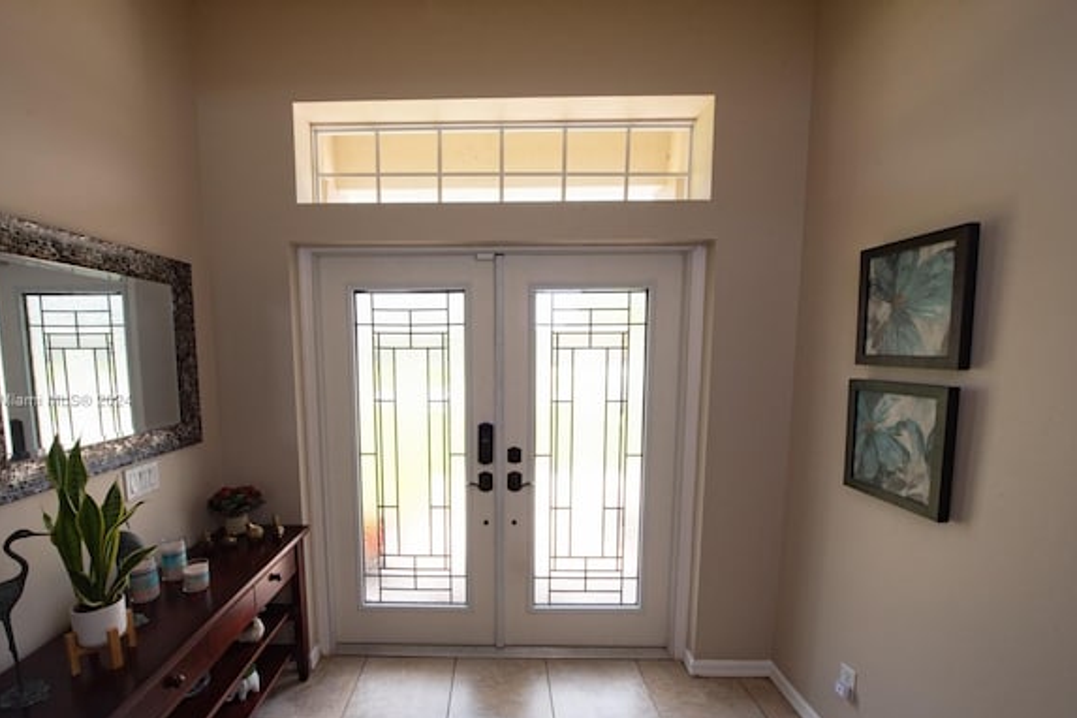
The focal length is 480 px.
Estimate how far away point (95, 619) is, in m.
1.318
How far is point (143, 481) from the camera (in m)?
1.817
